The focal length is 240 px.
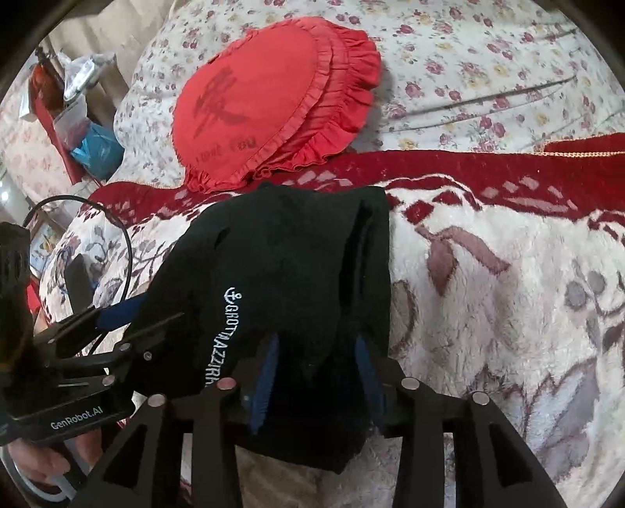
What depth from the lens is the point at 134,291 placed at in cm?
26.0

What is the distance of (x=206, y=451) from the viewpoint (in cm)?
4.6

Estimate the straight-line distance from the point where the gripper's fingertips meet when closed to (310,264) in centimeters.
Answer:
4.4

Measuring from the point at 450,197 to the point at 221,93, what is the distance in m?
0.356

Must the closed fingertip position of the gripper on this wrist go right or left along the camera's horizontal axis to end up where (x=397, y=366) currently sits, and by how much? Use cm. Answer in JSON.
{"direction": "right", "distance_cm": 3.2}

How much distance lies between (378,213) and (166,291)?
161mm

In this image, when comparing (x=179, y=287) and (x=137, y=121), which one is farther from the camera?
(x=137, y=121)

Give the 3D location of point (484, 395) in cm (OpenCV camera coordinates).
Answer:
(6.0, 4.2, 6.1)

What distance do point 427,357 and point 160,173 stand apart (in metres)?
0.734

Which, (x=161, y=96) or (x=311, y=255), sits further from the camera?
(x=161, y=96)

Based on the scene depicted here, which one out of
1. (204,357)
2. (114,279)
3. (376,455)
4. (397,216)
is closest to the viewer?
(376,455)

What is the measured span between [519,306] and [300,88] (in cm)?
33.9

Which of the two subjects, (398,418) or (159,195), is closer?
(398,418)

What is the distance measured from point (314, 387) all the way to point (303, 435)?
2.8cm

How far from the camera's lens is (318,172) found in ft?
0.903

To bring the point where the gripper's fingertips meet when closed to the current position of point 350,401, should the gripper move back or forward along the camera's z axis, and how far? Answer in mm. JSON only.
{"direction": "back", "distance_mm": 23}

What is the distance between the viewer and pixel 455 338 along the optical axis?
118 millimetres

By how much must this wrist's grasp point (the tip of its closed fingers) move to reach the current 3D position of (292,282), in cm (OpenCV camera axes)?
(-1.3, -3.3, 0.1)

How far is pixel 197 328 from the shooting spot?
0.431 ft

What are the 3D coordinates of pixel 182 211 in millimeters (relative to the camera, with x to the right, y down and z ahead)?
(-219, -108, 346)

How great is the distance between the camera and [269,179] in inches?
11.96

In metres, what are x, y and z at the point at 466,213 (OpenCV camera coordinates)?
(0.126, -0.052, 0.165)

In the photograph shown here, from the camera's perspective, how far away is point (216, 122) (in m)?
0.296

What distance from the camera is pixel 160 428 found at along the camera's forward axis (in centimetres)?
5.0

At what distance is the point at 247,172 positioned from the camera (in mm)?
321

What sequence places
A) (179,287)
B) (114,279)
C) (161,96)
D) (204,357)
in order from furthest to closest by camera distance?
(161,96) → (114,279) → (179,287) → (204,357)

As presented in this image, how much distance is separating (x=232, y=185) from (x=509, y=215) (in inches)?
13.73
